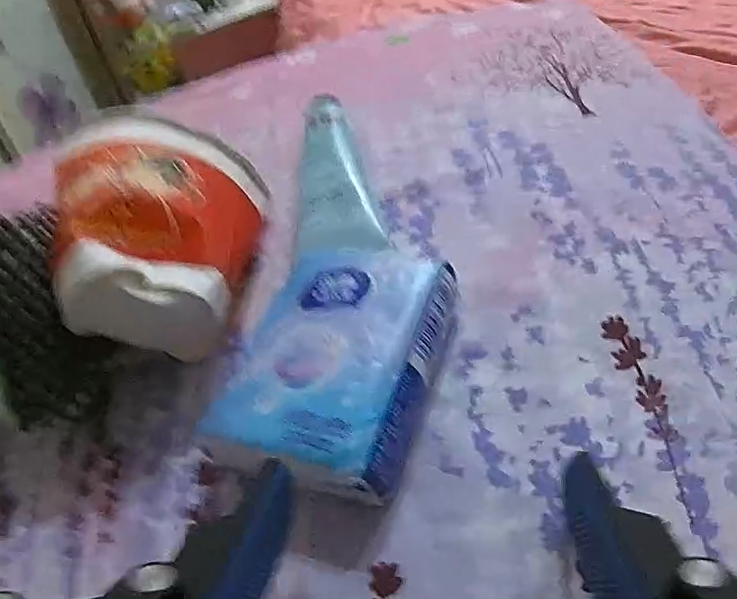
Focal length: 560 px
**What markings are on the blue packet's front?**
It has a dark blue oval logo and a pale round bubble-like shape.

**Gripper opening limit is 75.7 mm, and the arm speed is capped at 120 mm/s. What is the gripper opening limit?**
The gripper opening limit is 75.7 mm.

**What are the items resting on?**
A pale purple floral-printed cover

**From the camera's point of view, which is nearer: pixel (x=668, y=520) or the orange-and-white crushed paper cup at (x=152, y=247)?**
pixel (x=668, y=520)

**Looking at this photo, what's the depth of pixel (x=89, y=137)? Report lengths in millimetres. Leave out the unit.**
186

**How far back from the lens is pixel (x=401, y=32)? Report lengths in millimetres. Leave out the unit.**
372

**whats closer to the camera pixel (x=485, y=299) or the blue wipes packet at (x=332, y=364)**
blue wipes packet at (x=332, y=364)

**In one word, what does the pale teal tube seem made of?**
Plastic

